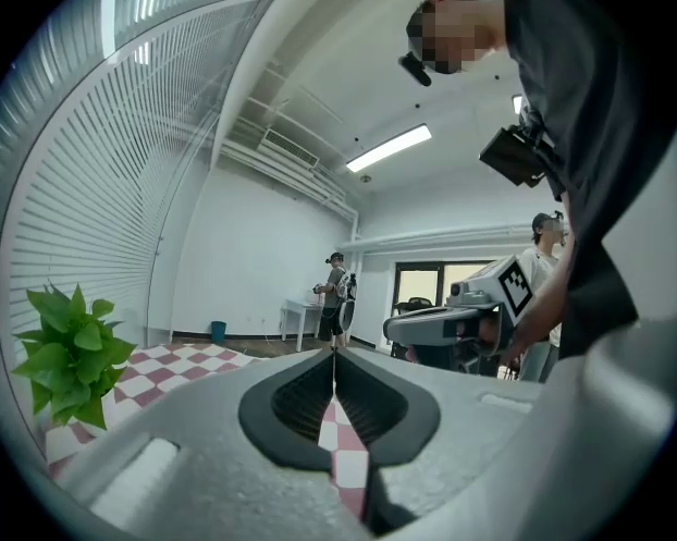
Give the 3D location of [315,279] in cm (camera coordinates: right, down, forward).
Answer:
(-46.4, 17.3, 322.0)

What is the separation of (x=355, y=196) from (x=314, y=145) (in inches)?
51.50

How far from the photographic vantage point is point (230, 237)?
6.983 feet

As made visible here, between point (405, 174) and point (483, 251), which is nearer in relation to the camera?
point (483, 251)

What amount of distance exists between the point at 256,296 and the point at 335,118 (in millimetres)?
2990

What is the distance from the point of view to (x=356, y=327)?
339.2 centimetres

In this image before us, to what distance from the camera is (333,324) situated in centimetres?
216.3

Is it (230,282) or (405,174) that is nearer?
(230,282)

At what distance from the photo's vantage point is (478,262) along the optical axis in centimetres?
222.1

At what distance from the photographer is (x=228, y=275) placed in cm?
209.4

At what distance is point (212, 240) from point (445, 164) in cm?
391.9

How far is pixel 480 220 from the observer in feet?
6.801

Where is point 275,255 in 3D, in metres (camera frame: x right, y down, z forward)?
(-1.053, -0.257, 2.655)

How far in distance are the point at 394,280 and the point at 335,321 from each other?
5.153 ft

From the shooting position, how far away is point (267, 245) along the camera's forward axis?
8.345ft

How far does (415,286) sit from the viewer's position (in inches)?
114.06

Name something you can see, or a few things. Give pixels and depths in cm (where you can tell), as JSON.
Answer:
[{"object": "counter", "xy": [198, 364], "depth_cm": 41.2}, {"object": "person", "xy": [335, 298], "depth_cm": 219.6}, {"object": "plant", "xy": [68, 352]}, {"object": "blue bin", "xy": [217, 332], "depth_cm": 184.0}, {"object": "white table", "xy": [302, 311], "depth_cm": 240.3}]

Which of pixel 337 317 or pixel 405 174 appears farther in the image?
pixel 405 174
